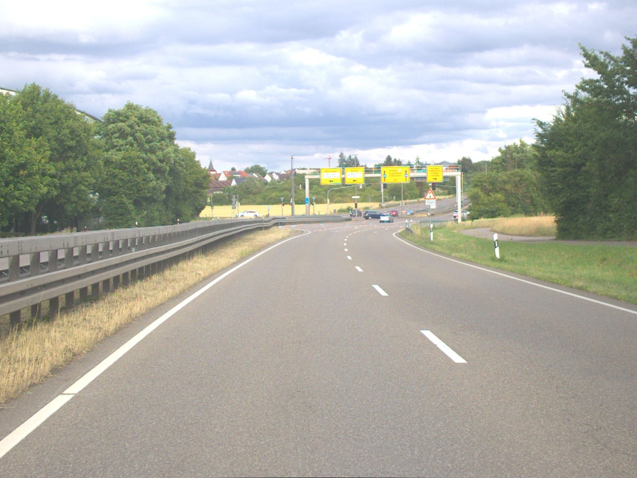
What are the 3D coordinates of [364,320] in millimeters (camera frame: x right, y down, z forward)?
(658, 1169, 19799)

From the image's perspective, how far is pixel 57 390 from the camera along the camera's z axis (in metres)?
11.7

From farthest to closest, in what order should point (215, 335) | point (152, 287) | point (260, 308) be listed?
1. point (152, 287)
2. point (260, 308)
3. point (215, 335)

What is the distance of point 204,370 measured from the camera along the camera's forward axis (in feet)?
43.6

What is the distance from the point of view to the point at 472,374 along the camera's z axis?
13.1 metres

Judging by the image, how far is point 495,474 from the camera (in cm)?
805

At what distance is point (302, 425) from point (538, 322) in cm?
998

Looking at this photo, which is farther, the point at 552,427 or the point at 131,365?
the point at 131,365

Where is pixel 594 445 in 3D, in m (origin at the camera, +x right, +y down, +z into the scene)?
(1.83, 1.36, 9.06)

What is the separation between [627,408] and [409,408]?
1728 millimetres

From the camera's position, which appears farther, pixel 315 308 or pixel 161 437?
pixel 315 308

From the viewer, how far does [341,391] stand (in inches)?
464

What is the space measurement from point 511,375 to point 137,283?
14913mm

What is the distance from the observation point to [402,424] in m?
9.89

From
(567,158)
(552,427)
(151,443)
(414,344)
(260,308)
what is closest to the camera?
(151,443)

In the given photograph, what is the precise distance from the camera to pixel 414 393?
459 inches

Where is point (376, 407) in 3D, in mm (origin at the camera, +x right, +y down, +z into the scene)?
(461, 1334, 10890)

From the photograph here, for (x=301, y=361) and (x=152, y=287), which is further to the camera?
(x=152, y=287)

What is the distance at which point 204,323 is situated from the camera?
19001 mm

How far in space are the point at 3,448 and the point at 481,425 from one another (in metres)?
3.41

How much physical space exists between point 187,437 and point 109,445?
0.57 meters

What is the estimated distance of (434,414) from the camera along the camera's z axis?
34.5ft

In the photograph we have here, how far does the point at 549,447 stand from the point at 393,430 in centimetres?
123
